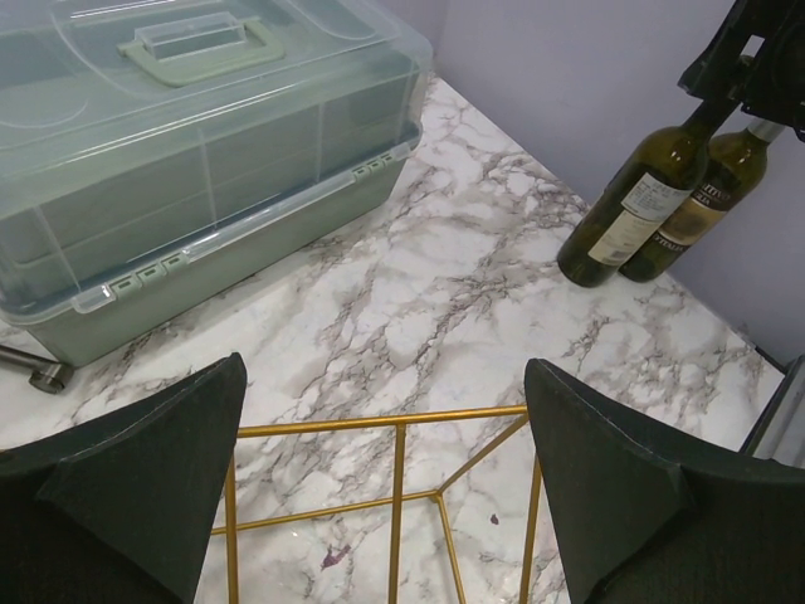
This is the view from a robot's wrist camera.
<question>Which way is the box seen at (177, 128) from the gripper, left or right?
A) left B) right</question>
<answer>A</answer>
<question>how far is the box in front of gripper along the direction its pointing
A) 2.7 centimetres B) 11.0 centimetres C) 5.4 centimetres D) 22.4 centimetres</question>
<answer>D</answer>
